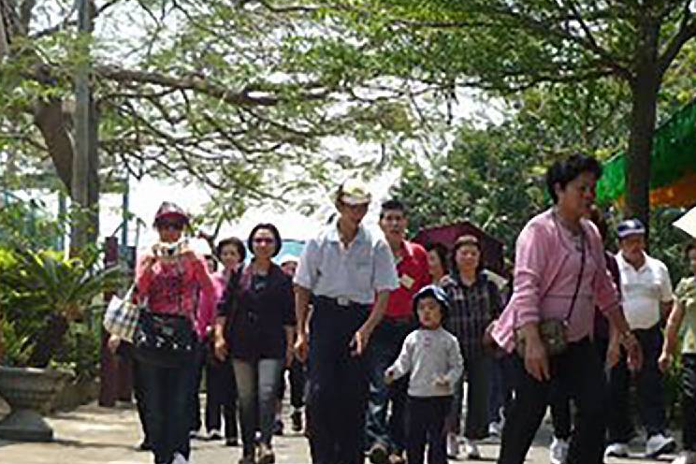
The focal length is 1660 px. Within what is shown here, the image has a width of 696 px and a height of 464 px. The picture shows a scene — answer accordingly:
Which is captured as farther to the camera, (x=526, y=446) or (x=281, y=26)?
(x=281, y=26)

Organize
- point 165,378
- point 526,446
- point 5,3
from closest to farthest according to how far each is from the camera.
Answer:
point 526,446, point 165,378, point 5,3

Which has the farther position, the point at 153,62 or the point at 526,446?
the point at 153,62

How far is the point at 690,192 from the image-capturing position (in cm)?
1686

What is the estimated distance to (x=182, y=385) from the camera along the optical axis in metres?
11.0

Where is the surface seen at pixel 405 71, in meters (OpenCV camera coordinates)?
(0.68, -1.91, 19.91)

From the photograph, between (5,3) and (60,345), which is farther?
(5,3)

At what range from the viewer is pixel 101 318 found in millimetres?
22129

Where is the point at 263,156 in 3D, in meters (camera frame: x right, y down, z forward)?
(-1.59, -1.41, 31.04)

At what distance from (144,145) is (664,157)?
17.3 m

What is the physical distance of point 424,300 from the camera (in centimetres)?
1090

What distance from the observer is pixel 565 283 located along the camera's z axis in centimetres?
873

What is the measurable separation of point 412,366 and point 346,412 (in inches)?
20.0

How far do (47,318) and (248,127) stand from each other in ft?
42.2

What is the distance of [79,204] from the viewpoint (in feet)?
84.6

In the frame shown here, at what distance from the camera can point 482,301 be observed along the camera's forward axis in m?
13.2

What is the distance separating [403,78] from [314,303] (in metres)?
10.4

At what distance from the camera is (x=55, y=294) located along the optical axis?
17529mm

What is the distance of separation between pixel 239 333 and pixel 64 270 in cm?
593

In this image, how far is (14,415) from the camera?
15.0 meters

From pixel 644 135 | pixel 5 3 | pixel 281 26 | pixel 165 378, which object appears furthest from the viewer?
pixel 281 26

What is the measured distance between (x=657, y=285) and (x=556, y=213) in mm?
4817

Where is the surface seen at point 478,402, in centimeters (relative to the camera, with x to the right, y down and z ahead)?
(108, 142, 1389)
